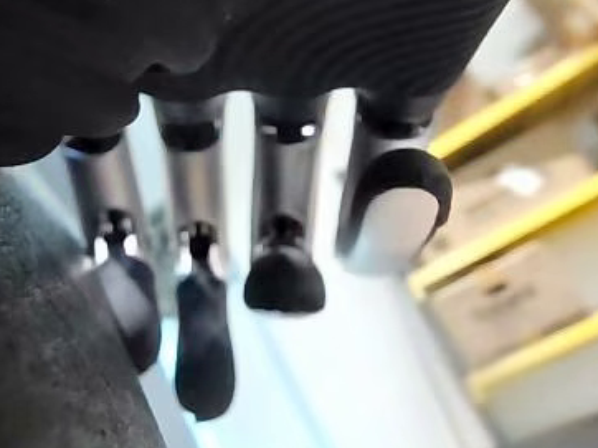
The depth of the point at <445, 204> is 0.12 metres.
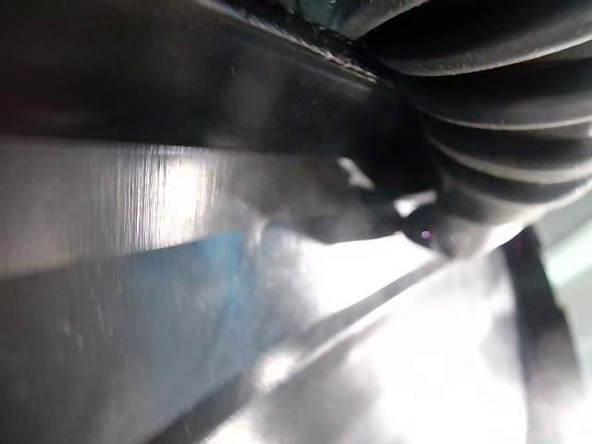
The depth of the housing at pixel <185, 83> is 0.06 metres.
